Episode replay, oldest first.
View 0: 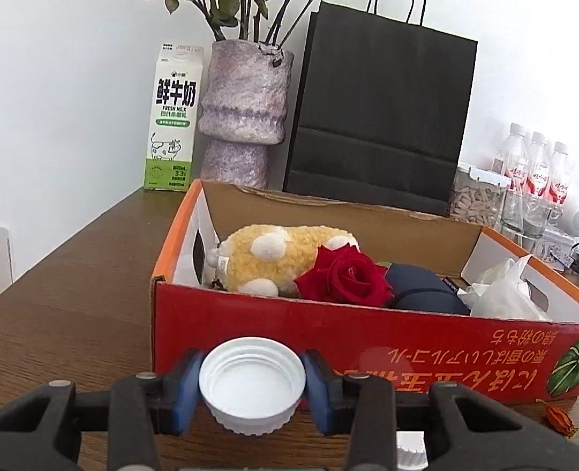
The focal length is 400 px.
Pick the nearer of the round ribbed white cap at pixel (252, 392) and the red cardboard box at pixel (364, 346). the round ribbed white cap
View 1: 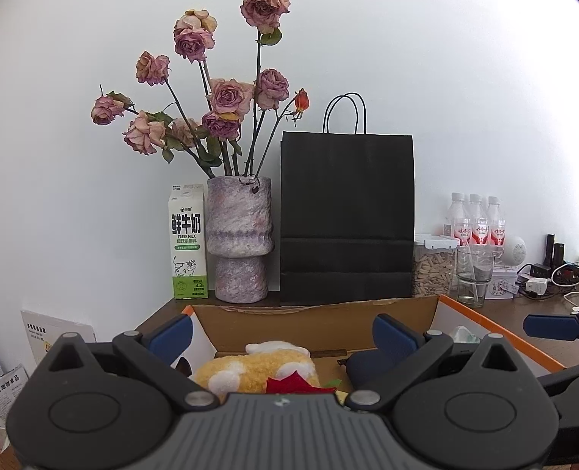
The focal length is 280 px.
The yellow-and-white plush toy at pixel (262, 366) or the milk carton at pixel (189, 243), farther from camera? The milk carton.
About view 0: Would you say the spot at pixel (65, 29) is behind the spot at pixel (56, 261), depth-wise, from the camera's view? yes
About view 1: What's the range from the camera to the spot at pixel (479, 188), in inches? Around 23.5 inches.
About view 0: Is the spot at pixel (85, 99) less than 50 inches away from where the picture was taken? yes
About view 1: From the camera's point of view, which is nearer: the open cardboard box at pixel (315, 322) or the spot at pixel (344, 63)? I'd say the open cardboard box at pixel (315, 322).
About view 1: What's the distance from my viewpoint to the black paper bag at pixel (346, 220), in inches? Maybe 20.1 inches.
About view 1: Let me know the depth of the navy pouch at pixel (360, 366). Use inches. Around 10.1 inches.
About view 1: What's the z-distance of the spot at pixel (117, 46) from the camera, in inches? 22.9 inches or so.
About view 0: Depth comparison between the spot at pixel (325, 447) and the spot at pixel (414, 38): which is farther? That would be the spot at pixel (414, 38).
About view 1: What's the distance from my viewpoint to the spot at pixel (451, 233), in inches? Approximately 22.3 inches.
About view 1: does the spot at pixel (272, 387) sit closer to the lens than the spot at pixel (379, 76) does yes
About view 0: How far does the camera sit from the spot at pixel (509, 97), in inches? It's about 25.7 inches away.
